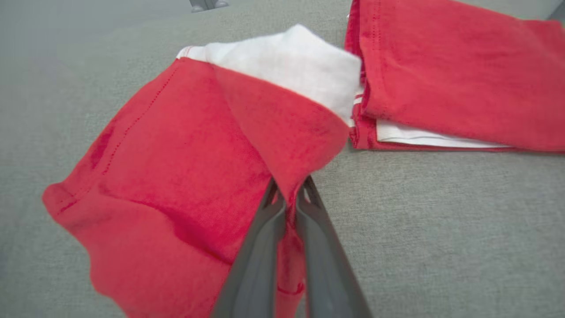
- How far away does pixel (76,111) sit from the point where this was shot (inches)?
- 9.0 in
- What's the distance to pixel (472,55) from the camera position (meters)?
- 0.168 m
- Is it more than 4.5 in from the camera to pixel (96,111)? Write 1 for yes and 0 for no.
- 1
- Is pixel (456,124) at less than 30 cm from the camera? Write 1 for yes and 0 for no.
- 1
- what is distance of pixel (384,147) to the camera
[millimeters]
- 165 mm
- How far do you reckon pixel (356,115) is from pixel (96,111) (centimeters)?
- 26.0 cm
